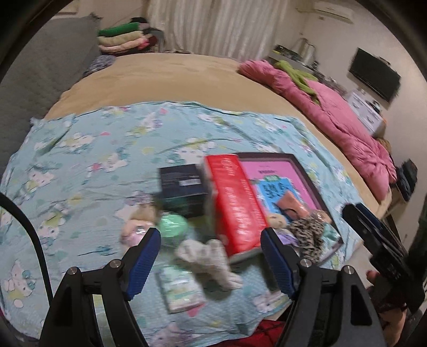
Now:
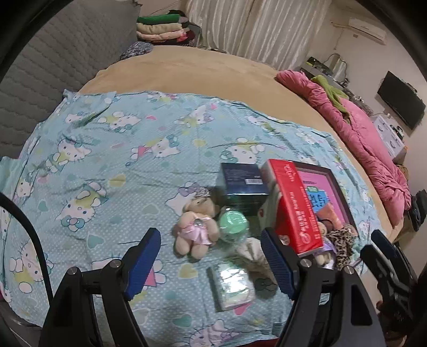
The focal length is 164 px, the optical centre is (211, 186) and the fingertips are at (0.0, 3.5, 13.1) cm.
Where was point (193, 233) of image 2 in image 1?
[135, 239]
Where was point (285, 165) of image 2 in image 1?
[223, 159]
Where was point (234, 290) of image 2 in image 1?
[179, 293]
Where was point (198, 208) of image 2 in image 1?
[138, 215]
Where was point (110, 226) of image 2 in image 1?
[72, 241]
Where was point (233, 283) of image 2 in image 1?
[178, 286]
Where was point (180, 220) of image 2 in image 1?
[123, 229]
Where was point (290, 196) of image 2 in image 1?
[227, 192]
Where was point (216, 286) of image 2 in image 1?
[163, 289]
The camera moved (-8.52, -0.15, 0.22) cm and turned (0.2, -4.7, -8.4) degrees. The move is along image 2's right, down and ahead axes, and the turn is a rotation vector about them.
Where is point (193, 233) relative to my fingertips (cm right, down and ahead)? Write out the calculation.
Match in image 1: (135, 239)
Lens distortion: too large to triangulate
Estimated depth ≈ 23.4 cm
Right of the camera ≈ -2.7 cm
Down from the camera ≈ 6.8 cm
Offset = (right, down, depth) - fingertips = (-2.7, 6.8, 23.4) - (0.0, 3.5, 13.1) = (-2.7, 3.3, 10.3) cm
Is that point where the fingertips would close? no
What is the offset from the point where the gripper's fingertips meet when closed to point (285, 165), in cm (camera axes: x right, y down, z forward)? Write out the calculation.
Match in image 1: (223, 159)
Lens distortion: too large to triangulate
Estimated depth ≈ 28.5 cm
Right of the camera ≈ 13.8 cm
Down from the camera ≈ -4.0 cm
Offset = (right, down, depth) - fingertips = (13.8, -4.0, 28.5) - (0.0, 3.5, 13.1) = (13.8, -7.5, 15.4) cm
Is that point where the fingertips would close? no
